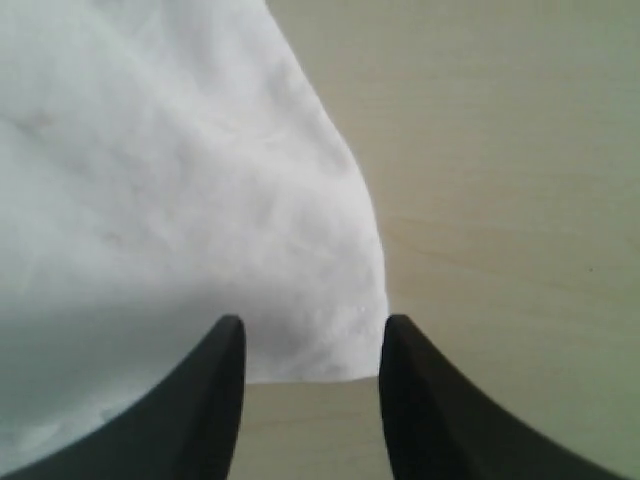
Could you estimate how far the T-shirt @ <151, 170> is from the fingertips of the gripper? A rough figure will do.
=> I estimate 8 cm.
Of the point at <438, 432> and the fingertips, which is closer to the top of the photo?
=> The fingertips are nearer the top of the photo than the point at <438, 432>.
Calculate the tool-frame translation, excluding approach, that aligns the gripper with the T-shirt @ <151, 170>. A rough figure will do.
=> It's 5 cm to the left and 3 cm up.
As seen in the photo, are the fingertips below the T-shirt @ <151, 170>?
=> Yes.
